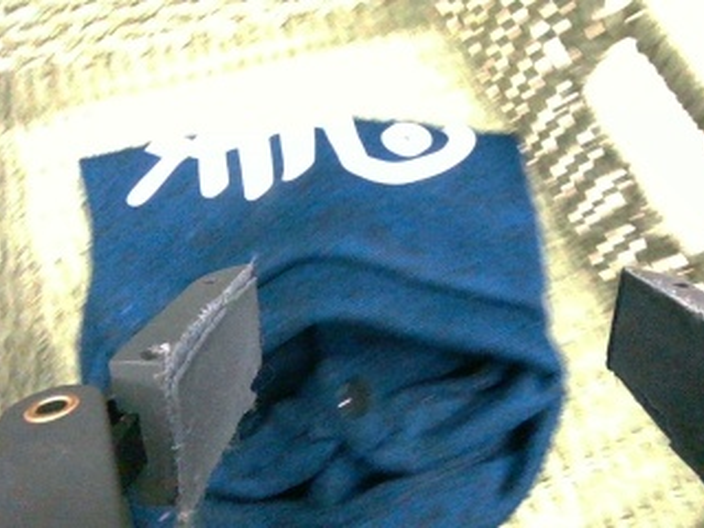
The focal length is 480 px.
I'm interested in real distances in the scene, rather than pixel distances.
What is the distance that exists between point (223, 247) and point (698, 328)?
19.9 cm

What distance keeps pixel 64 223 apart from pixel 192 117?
0.277ft

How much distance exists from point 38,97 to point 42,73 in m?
0.02

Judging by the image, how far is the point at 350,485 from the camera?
0.606 feet

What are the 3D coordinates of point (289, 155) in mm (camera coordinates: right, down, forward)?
(-32, -56, 250)

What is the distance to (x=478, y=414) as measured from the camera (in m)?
0.19

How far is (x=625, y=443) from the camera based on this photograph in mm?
206

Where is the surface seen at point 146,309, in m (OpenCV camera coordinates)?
(-0.092, 0.020, 0.222)

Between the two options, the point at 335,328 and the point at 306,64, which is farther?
the point at 306,64

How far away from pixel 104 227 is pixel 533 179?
0.22m

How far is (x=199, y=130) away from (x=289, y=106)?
2.00 inches

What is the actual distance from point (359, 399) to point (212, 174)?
13.9 centimetres

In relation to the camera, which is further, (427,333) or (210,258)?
(210,258)

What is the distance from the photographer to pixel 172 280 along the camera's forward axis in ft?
0.75

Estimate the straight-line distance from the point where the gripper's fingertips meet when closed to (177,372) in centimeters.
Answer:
6.2

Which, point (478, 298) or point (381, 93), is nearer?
point (478, 298)

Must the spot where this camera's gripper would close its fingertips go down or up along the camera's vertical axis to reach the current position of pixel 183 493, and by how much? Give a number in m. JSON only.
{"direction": "down", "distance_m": 0.026}

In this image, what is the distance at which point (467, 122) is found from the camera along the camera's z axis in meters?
0.27

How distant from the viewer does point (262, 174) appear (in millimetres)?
249

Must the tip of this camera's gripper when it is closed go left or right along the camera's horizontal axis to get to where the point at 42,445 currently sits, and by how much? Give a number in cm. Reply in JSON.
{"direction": "left", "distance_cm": 5.5}

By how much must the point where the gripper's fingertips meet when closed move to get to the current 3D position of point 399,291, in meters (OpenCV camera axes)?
(0.000, 0.004, 0.084)

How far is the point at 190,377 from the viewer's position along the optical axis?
0.07 meters

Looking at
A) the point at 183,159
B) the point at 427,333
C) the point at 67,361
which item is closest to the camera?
the point at 427,333

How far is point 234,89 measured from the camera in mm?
278

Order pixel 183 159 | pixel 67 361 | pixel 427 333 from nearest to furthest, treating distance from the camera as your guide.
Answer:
pixel 427 333, pixel 67 361, pixel 183 159

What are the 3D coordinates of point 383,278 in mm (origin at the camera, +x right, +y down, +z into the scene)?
(14, 6, 199)

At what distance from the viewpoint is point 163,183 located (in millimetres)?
254
